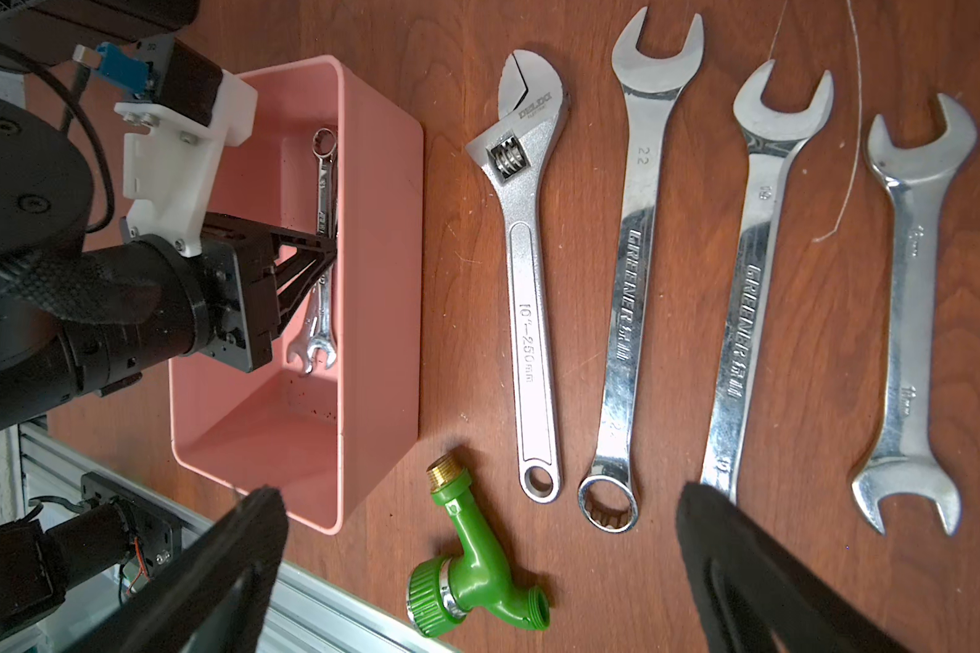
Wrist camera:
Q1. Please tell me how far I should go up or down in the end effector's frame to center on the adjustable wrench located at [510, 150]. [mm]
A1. up 43 millimetres

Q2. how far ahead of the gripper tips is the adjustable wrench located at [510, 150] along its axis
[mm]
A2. 178 millimetres

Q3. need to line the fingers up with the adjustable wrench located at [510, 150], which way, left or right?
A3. right

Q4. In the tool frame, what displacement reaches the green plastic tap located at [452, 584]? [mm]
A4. left 24 millimetres, down 185 millimetres, forward 88 millimetres

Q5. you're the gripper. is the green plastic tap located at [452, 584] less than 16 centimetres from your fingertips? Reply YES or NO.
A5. NO

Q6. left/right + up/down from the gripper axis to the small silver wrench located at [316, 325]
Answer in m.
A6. left 0.136 metres, down 0.087 metres

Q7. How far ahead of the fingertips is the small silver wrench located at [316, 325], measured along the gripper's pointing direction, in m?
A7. 0.210 metres

